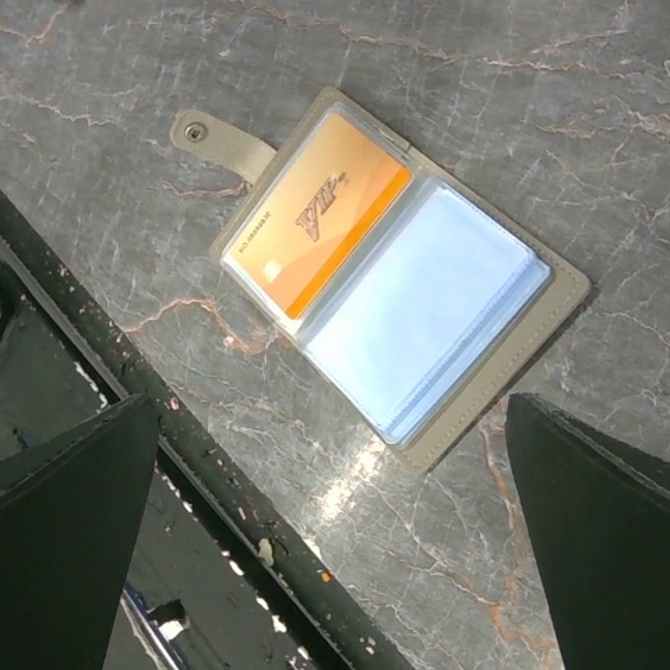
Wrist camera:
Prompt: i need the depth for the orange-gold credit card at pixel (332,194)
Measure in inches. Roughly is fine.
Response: It's roughly 11 inches from the lens.

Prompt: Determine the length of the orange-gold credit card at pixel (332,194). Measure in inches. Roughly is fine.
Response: Estimated 3 inches.

